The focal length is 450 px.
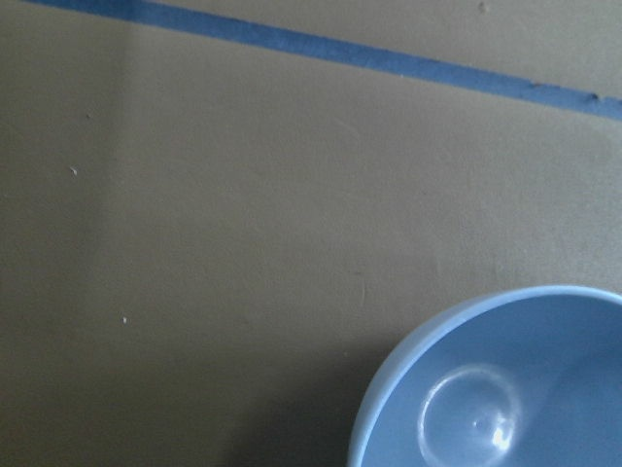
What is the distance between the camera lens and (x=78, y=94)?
0.571 feet

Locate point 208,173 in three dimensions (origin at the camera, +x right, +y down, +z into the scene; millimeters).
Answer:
(-41, -25, 179)

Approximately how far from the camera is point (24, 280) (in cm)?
17.2

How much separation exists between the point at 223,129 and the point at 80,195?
0.198 feet

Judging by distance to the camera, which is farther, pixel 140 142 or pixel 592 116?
pixel 592 116

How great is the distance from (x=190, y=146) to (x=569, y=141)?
6.31 inches

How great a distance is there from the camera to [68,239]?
6.84 inches

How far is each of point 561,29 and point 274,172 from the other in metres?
0.14

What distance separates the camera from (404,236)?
0.19 meters

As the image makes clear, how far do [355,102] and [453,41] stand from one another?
0.05 metres

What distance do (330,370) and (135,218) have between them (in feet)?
0.32

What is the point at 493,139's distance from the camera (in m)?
0.19

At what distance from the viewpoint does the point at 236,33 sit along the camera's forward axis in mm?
180

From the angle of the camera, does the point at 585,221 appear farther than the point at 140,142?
Yes

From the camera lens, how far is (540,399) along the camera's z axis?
0.18 metres

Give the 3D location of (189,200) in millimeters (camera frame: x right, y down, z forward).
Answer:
(-48, -14, 179)

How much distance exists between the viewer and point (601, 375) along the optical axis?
0.18m

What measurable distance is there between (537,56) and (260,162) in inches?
5.03

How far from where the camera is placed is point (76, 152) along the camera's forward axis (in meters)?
0.17

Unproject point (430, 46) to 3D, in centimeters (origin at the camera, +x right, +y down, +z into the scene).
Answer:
(5.0, -7.9, 18.9)
